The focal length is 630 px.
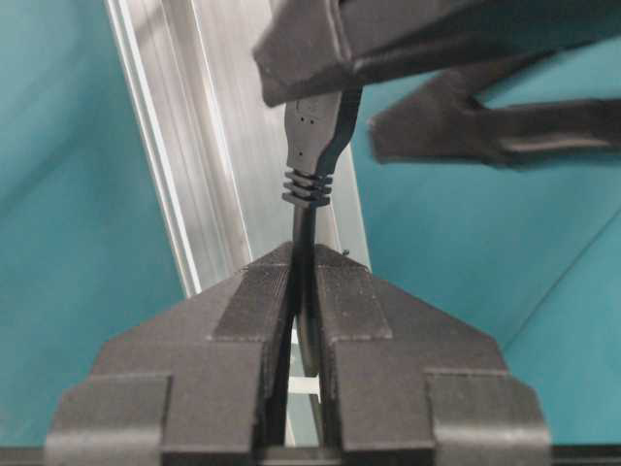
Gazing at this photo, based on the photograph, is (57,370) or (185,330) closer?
(185,330)

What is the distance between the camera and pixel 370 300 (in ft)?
0.361

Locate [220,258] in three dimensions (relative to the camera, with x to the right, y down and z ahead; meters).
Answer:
(-0.027, 0.005, 0.196)

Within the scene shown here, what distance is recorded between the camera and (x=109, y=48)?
192 millimetres

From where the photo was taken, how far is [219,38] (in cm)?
17.9

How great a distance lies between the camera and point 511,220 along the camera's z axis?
0.272m

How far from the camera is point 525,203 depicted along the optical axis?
272mm

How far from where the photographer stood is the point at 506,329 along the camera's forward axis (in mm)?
287

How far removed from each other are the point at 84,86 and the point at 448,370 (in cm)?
15.3

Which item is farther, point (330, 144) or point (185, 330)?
point (330, 144)

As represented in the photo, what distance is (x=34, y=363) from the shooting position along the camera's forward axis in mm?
206

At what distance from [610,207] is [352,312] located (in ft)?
0.758

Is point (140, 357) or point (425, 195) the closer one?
point (140, 357)

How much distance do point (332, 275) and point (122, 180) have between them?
0.103 meters

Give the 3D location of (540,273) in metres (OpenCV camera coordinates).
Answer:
(0.106, 0.014, 0.286)

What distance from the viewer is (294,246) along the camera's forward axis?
138mm

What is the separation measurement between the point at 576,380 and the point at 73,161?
0.256 metres

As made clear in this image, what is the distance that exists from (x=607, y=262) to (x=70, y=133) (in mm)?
245

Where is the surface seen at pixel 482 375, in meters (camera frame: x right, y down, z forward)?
(0.023, 0.017, 0.082)

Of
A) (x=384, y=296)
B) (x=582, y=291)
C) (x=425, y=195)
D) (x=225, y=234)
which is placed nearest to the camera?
(x=384, y=296)

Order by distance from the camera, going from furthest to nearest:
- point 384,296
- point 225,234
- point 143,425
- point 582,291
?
point 582,291, point 225,234, point 384,296, point 143,425

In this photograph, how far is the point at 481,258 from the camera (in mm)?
271

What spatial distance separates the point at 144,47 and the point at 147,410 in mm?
119
